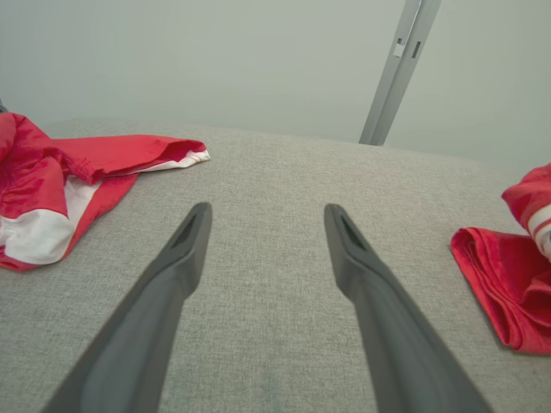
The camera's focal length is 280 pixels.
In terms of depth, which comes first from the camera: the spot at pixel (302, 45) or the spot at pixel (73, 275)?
spot at pixel (73, 275)

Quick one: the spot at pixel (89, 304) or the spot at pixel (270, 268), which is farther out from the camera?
spot at pixel (270, 268)

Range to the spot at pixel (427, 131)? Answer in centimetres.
76.1

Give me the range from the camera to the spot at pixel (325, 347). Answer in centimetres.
17.9

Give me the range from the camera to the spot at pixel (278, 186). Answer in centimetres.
29.9

